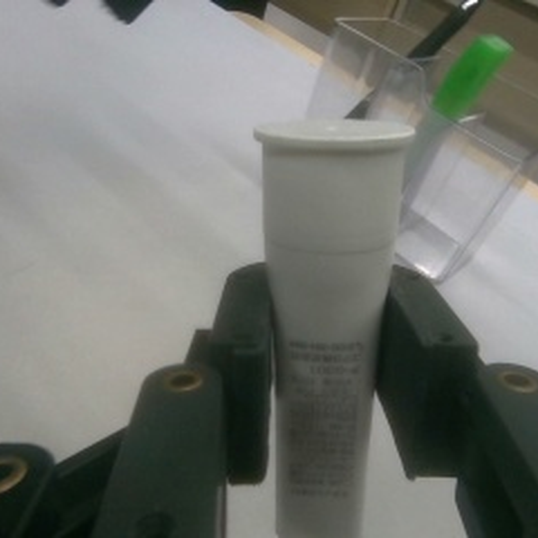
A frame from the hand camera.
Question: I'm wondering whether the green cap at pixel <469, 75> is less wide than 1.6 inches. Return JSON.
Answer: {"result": true}

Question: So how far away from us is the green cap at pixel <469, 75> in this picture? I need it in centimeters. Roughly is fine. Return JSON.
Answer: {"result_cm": 23}

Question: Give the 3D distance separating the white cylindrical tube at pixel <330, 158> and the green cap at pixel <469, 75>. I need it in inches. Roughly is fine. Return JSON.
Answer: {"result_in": 8}

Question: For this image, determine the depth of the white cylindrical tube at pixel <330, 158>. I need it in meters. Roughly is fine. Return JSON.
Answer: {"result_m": 0.07}

